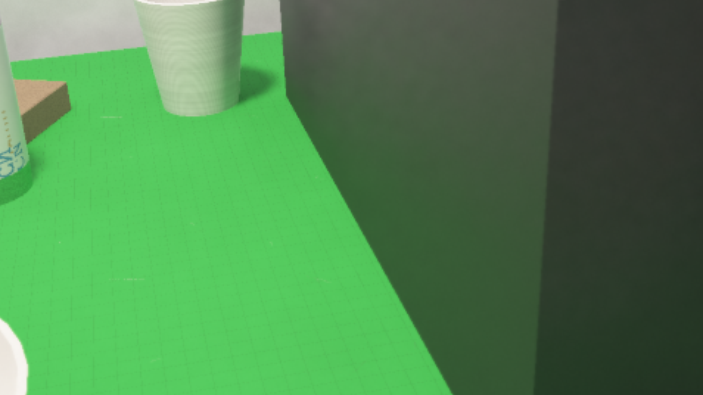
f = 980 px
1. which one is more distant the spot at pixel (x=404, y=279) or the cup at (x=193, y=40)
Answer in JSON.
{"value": "cup at (x=193, y=40)"}
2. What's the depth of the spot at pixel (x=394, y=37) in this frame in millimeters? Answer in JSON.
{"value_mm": 379}
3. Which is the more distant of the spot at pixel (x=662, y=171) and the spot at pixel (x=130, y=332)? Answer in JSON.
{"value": "spot at pixel (x=130, y=332)"}
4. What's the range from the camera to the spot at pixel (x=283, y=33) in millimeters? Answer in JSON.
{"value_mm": 632}
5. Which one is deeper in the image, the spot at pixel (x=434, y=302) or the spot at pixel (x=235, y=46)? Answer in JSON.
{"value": "spot at pixel (x=235, y=46)"}
